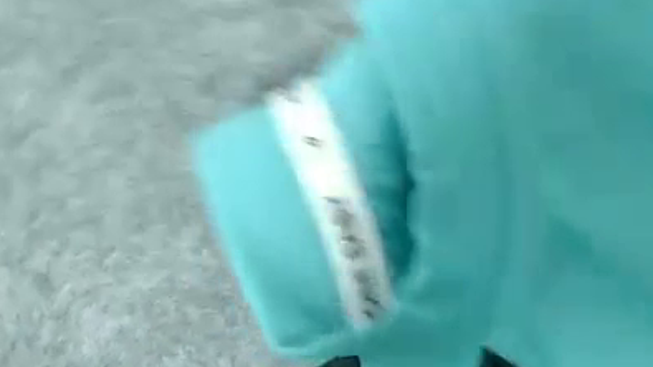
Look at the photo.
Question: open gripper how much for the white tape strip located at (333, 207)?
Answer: 1.1 cm wide.

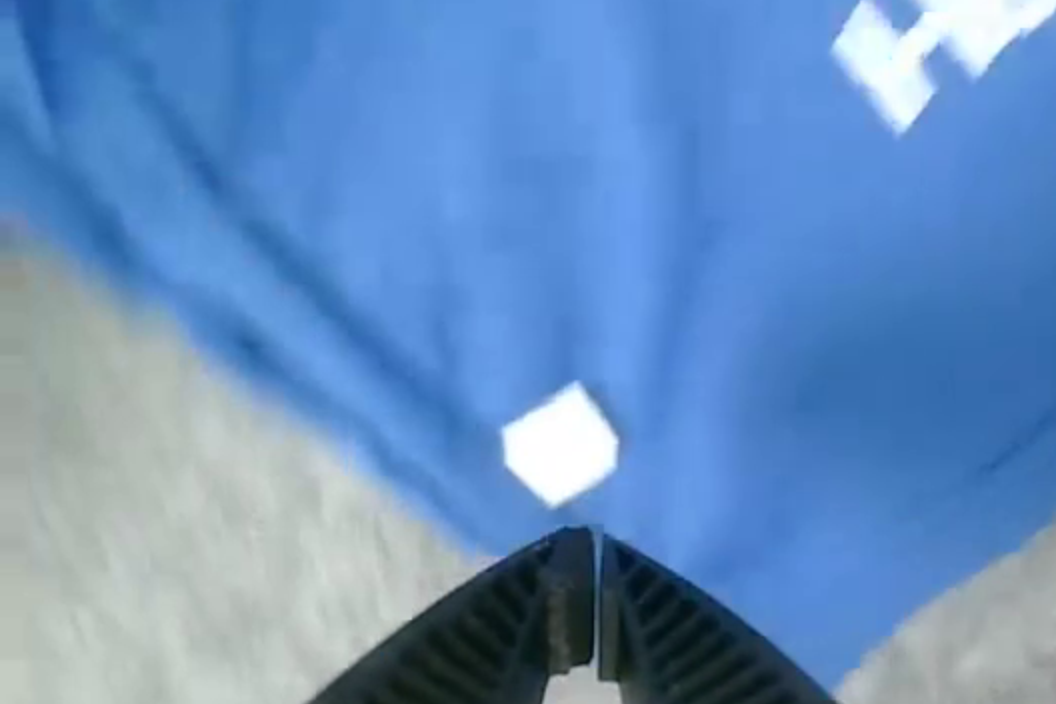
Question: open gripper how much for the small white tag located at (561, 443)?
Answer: 2.1 cm wide.

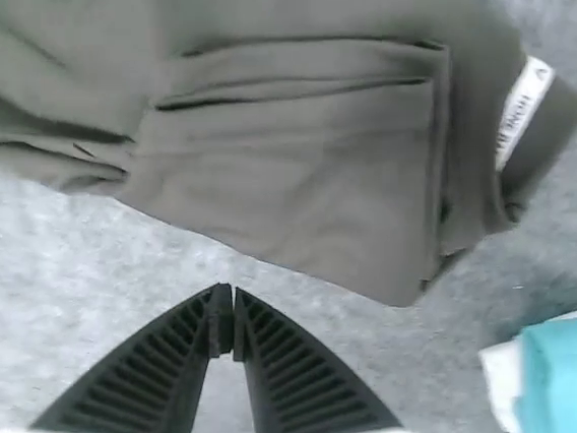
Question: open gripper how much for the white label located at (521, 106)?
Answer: 1.2 cm wide.

